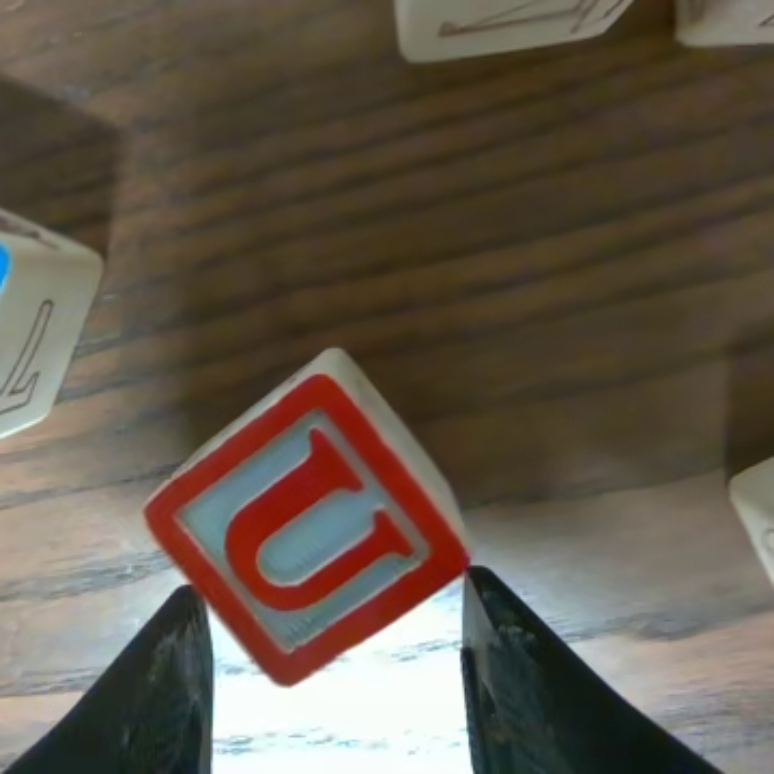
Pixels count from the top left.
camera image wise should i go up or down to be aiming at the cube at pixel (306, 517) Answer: up
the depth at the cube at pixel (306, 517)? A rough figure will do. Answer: 0.08 m
